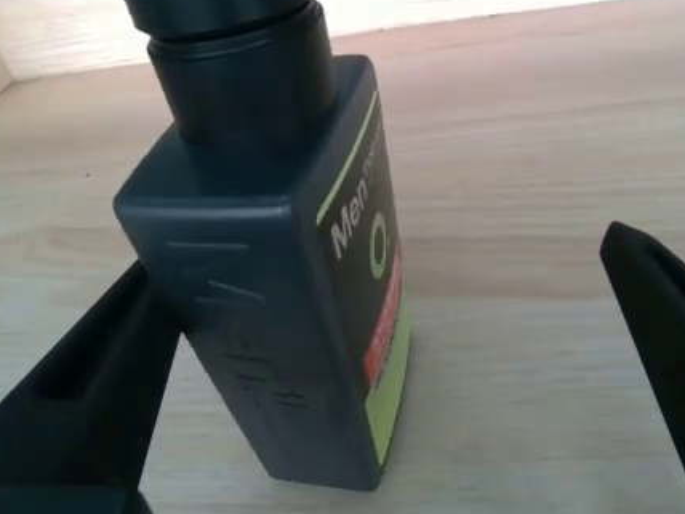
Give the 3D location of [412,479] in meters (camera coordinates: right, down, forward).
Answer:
(0.021, 0.068, 0.157)

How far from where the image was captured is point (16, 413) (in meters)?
0.076

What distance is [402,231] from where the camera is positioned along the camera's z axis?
237mm

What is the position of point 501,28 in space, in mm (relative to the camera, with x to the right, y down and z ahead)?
(116, -165, 375)

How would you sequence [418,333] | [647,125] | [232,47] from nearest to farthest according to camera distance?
[232,47]
[418,333]
[647,125]

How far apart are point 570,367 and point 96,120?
358mm

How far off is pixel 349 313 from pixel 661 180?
0.194 meters

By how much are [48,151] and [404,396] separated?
31.5 cm

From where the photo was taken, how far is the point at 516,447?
0.157m

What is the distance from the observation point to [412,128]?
298 millimetres

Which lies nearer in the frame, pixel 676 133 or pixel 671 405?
pixel 671 405

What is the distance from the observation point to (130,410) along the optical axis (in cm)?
8.9

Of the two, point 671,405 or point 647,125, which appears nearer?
point 671,405

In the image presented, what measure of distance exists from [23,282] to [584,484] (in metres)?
0.262

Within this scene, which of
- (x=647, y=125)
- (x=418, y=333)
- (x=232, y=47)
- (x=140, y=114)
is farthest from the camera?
(x=140, y=114)

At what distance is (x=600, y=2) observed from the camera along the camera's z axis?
1.227 ft

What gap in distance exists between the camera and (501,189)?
0.805ft

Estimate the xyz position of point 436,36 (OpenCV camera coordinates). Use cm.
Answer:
(7.0, -16.2, 38.5)

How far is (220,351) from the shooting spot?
0.113m

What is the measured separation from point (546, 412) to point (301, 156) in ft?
0.400

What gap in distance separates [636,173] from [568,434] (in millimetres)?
140

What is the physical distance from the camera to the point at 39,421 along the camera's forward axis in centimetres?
7.5
